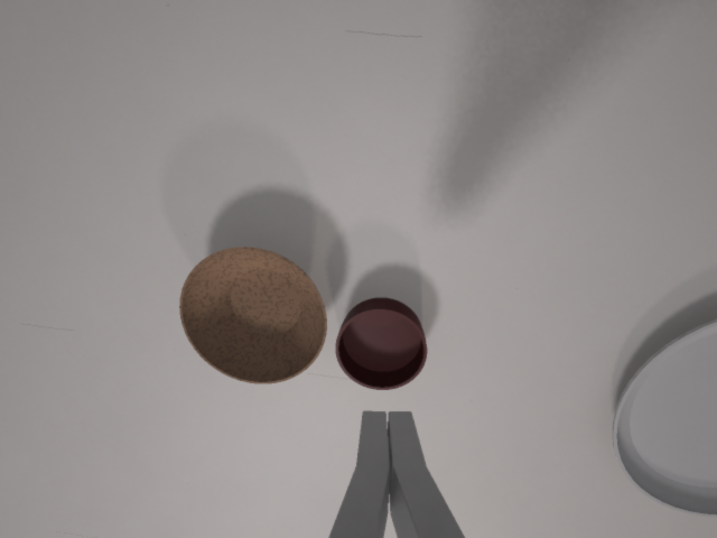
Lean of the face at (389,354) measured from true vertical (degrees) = 90 deg
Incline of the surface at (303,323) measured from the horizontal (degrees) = 43 deg
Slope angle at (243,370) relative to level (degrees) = 61 deg
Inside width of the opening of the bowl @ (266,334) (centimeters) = 8 cm
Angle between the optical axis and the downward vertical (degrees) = 19 deg
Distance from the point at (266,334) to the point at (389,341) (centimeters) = 8 cm
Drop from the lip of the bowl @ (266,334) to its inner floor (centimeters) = 2 cm
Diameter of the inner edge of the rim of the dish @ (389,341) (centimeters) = 5 cm
